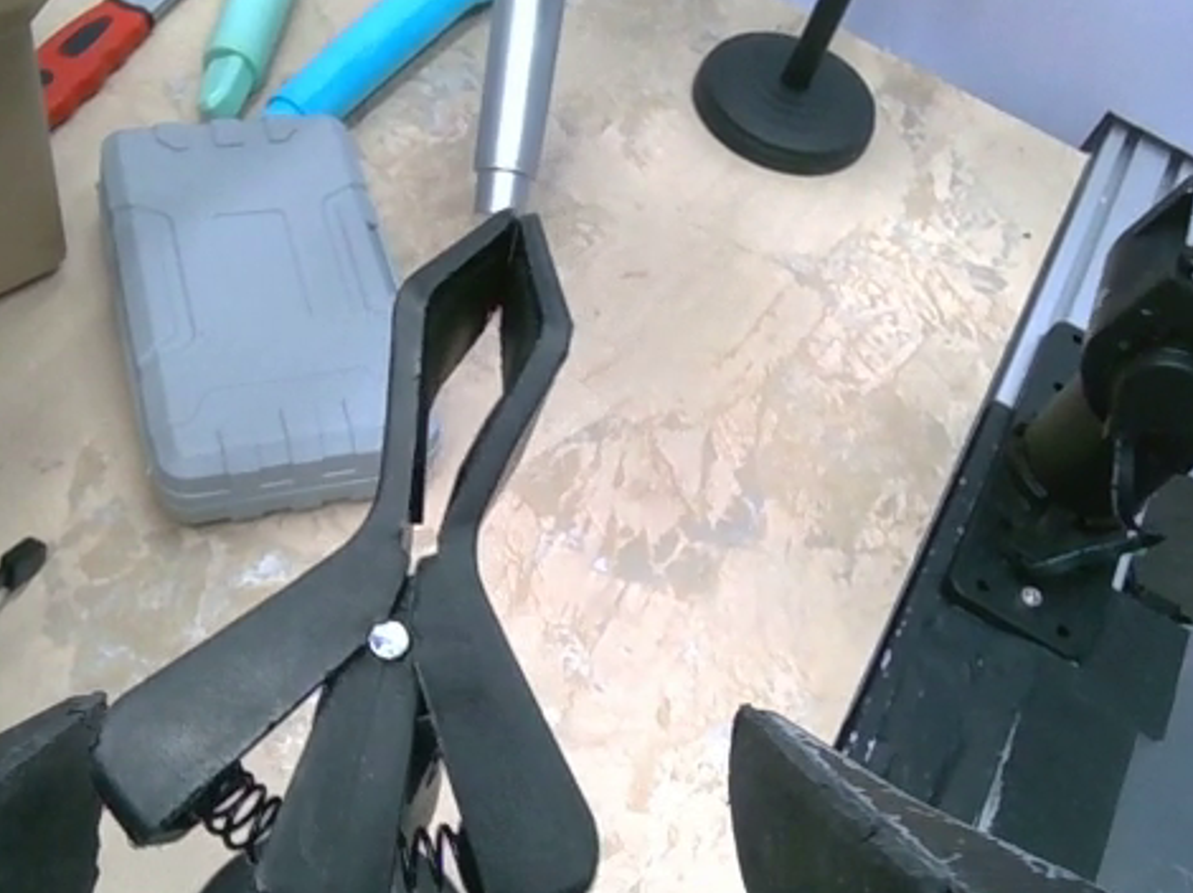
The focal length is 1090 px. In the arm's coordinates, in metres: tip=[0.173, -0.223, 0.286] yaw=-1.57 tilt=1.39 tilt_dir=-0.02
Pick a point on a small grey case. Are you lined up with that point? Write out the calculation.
Small grey case: at (252, 260)
Spot straight below the gripper: (422, 728)
Offset right in the picture ≈ -0.066 m
Offset up in the picture ≈ 0.297 m
Picture right, in the arm's axes = (cos(yaw), sin(yaw)) = (cos(-1.57), sin(-1.57)) = (0.001, -1.000)
Picture up, in the arm's axes = (-sin(yaw), cos(yaw)) = (1.000, 0.001)
Move = offset right · picture right + offset up · picture up = -0.066 · (0.001, -1.000) + 0.297 · (1.000, 0.001) = (0.297, 0.066) m
Goal = tip + move = (0.173, -0.223) + (0.297, 0.066) = (0.470, -0.157) m
Distance to move = √(0.297² + 0.066²) = 0.304 m
Lined up (within 0.02 m)? 0.304 ≥ 0.02, so no
